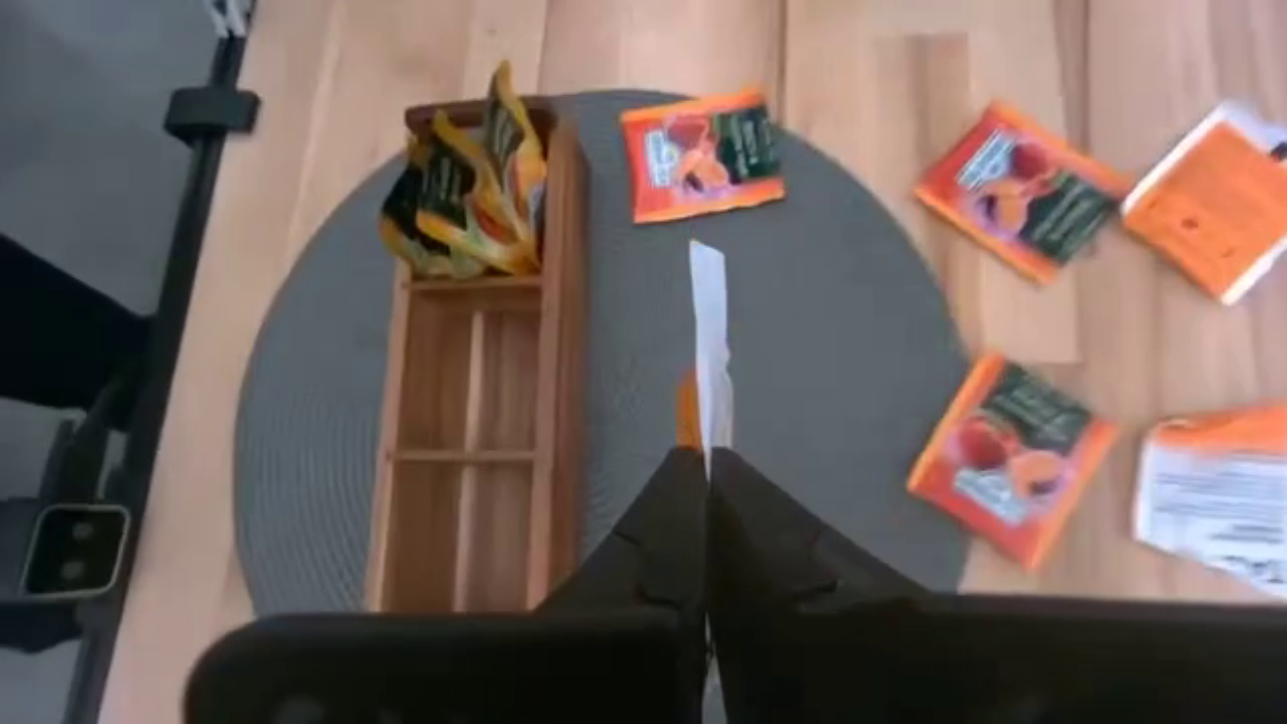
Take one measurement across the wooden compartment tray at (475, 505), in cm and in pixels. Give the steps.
Real size ≈ 8.7 cm
Edge pixels: (388, 351), (581, 361)
Size in pixels = √((581 - 388)² + (361 - 351)²) = 193 px
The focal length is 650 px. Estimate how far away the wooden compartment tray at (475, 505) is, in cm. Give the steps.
Depth = focal length × real size / size in pixels = 650 × 8.7 / 193 = 29.3 cm
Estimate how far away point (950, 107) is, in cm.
32.9
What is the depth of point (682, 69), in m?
0.36
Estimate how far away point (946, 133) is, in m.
0.33
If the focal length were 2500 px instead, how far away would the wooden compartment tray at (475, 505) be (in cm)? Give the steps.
Depth = focal length × real size / size in pixels = 2500 × 8.7 / 193 = 112.7 cm
